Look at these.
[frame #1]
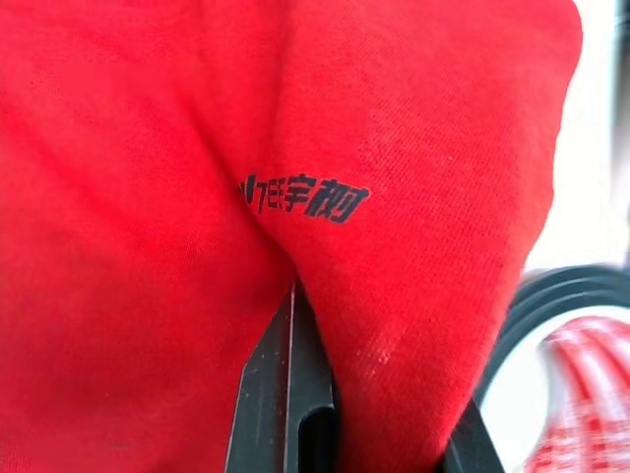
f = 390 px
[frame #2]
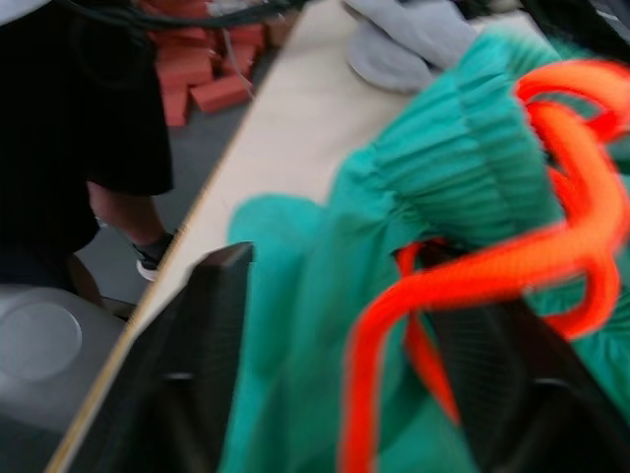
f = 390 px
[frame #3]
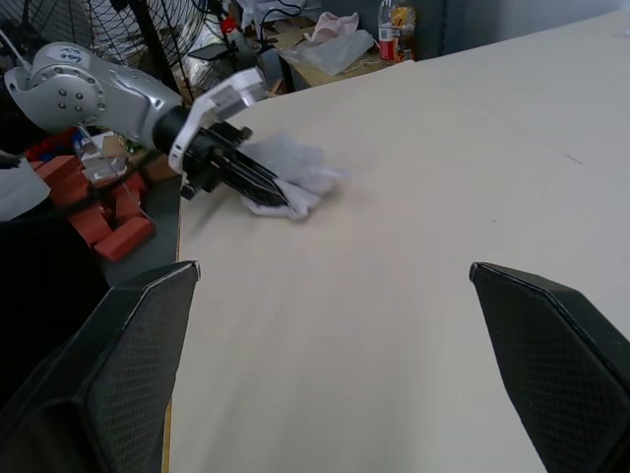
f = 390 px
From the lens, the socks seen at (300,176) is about 37.6 cm away.
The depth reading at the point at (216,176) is 36.7 cm.
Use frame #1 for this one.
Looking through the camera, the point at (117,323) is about 9.1 cm away.
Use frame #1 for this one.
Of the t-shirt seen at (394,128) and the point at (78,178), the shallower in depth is the t-shirt seen at (394,128).
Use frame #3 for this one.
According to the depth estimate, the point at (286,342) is 25.9 cm from the camera.
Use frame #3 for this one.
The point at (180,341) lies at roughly 8.9 cm from the camera.
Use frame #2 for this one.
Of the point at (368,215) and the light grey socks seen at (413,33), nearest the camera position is the point at (368,215).
